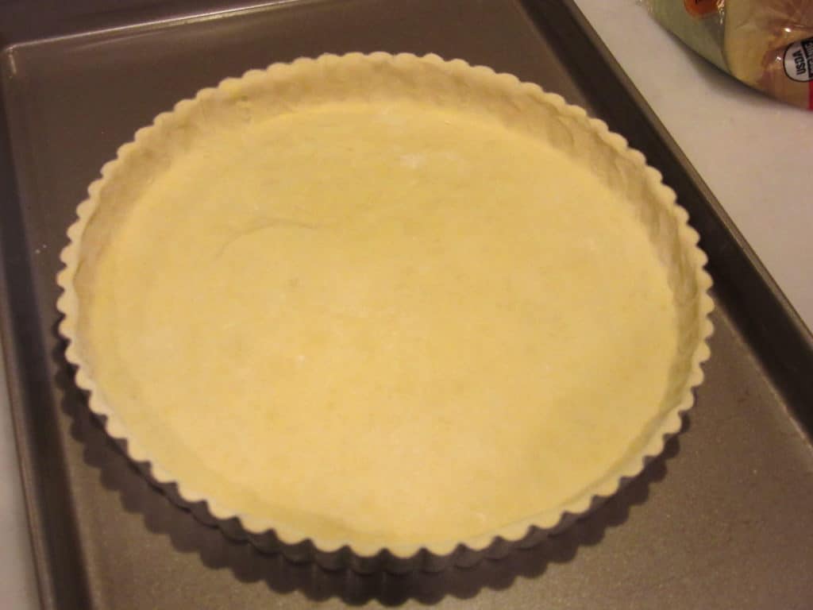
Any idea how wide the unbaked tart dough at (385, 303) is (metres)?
0.253m

